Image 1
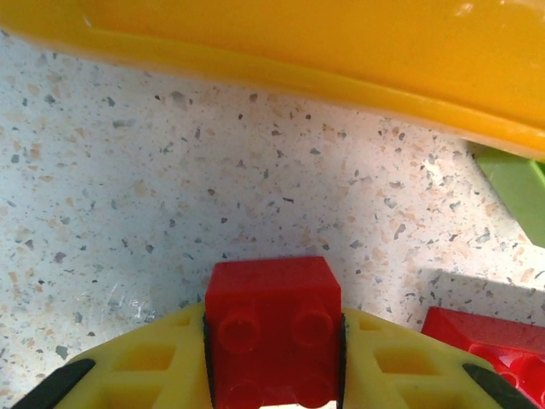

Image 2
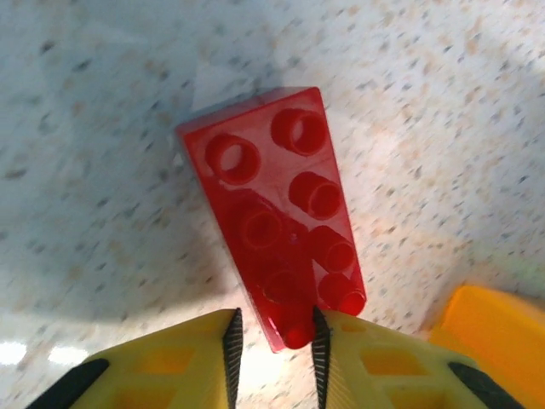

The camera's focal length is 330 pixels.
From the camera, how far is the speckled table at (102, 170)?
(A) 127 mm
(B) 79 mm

B

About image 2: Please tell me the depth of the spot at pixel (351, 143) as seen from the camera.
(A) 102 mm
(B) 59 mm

A

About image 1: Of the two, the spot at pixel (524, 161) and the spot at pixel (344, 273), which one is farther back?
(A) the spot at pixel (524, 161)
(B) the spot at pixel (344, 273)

B

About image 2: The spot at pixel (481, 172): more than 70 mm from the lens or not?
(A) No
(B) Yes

B

